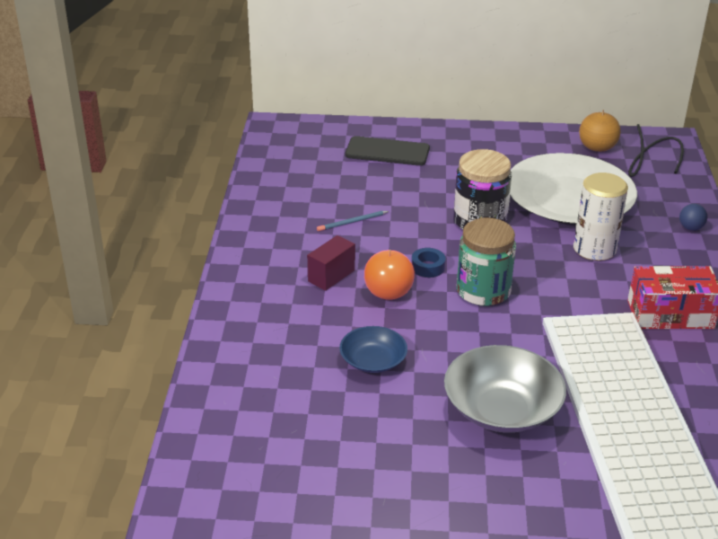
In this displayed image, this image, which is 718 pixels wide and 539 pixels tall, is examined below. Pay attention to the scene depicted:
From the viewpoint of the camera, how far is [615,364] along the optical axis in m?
1.458

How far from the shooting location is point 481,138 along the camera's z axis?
1.970m

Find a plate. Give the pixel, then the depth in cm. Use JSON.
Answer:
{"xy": [559, 183], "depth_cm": 184.3}

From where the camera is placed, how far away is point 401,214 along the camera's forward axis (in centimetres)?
177.2

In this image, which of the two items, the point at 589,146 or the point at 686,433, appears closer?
the point at 686,433

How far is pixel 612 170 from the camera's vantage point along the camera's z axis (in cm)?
185.0

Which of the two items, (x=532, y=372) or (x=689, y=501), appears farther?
(x=532, y=372)

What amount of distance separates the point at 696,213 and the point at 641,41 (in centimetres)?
46.7

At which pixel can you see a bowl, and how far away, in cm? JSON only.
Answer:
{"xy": [504, 388], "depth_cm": 143.7}

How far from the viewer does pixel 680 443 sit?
1343 mm

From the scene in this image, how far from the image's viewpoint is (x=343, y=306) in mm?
1579

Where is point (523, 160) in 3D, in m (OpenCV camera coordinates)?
(0.287, -0.190, 1.911)

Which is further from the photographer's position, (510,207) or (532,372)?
(510,207)

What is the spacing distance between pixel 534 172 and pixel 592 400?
56.3cm

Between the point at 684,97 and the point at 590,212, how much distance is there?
60.3 centimetres

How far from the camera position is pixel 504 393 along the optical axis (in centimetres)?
142.9

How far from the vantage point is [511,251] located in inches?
60.61

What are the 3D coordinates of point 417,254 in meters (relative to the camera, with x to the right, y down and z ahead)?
(0.088, -0.022, 1.650)

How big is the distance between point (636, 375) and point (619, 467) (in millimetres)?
173
